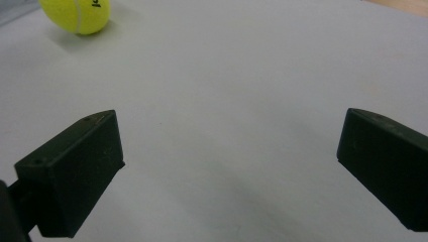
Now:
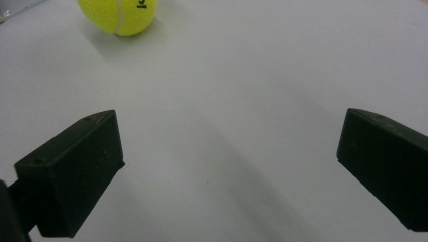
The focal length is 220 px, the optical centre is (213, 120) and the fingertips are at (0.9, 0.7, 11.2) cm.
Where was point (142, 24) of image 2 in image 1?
[99, 21]
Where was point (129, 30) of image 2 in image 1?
[88, 27]
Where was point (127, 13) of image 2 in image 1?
[83, 10]
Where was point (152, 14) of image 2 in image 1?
[107, 13]
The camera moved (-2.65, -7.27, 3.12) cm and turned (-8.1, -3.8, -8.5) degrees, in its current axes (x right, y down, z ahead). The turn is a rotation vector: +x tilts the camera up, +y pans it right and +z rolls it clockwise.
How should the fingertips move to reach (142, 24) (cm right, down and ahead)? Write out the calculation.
In image 1: (99, 21)
Lens distortion: small
Corrected for the turn = (99, 21) rotated by (8.1, 3.8, 8.5) degrees = (127, -31)
Disparity in y = -31 - 24 = -55 px
Pixels from centre = -31 - 120 = -151 px
Depth = (focal length · move down - pixels from centre · move ahead) / disparity = (220 · (-7.27) - (-151) · 3.12) / (-55) = (-1599.4 - (-471.12)) / (-55) = -1128.28 / (-55) = 20.5 cm
Right of the camera = (x - centre x) · depth / focal length = (142 - 213) · 20.5 / 220 = -6.6 cm
Down from the camera = (y - centre y) · depth / focal length = (24 - 120) · 20.5 / 220 = -8.9 cm
From the fingertips = (right, down, depth) - fingertips = (-6.6, -8.9, 20.5) - (0.9, 0.7, 11.2) = (-7.5, -9.6, 9.3) cm
Between the fingers? no
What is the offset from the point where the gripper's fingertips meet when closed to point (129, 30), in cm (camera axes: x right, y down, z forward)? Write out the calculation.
In image 1: (88, 27)
Lens distortion: small
Corrected for the turn = (88, 27) rotated by (8.1, 3.8, 8.5) degrees = (116, -26)
Disparity in y = -26 - 30 = -56 px
Pixels from centre = -26 - 120 = -146 px
Depth = (focal length · move down - pixels from centre · move ahead) / disparity = (220 · (-7.27) - (-146) · 3.12) / (-56) = (-1599.4 - (-455.52)) / (-56) = -1143.88 / (-56) = 20.4 cm
Right of the camera = (x - centre x) · depth / focal length = (129 - 213) · 20.4 / 220 = -7.8 cm
Down from the camera = (y - centre y) · depth / focal length = (30 - 120) · 20.4 / 220 = -8.3 cm
From the fingertips = (right, down, depth) - fingertips = (-7.8, -8.3, 20.4) - (0.9, 0.7, 11.2) = (-8.7, -9.0, 9.2) cm
Between the fingers? no
